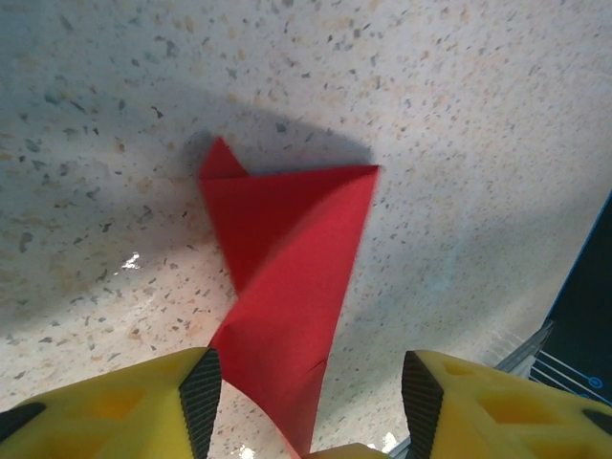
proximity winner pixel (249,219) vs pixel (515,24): Pixel (249,219)
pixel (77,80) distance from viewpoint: 7.9 cm
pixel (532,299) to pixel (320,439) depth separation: 22.6 cm
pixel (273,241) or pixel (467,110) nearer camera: Pixel (273,241)
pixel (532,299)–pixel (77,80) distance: 51.4 cm
